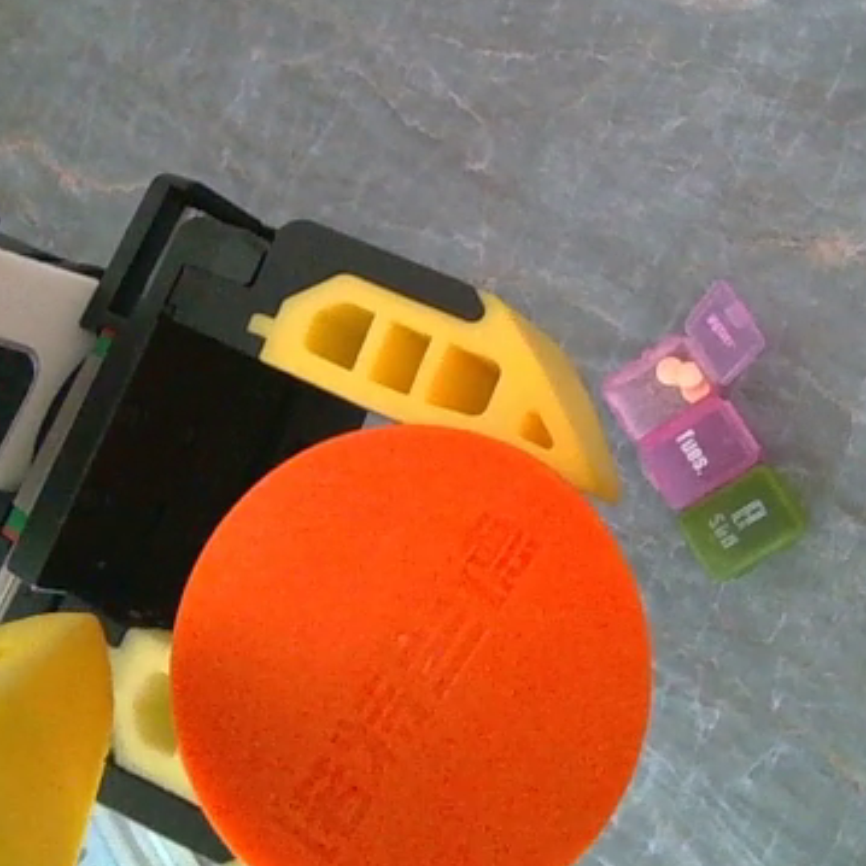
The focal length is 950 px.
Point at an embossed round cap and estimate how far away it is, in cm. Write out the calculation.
Position in the image: (416, 664)
Endpoints: (172, 659), (650, 659)
Span in the image = 650 - 172 = 478 px
Actual span ≈ 4.9 cm
Distance from the camera = focal length * actual span / span in the image = 950 * 4.9 / 478 = 9.7 cm
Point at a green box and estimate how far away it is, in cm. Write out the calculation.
Position in the image: (749, 519)
Endpoints: (696, 552), (792, 492)
Span in the image = sqrt((792 - 696)^2 + (552 - 492)^2) = 113 px
Actual span ≈ 4.0 cm
Distance from the camera = focal length * actual span / span in the image = 950 * 4.0 / 113 = 33.6 cm
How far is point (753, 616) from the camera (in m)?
0.351
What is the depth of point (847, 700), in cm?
33.3
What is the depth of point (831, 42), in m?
0.367
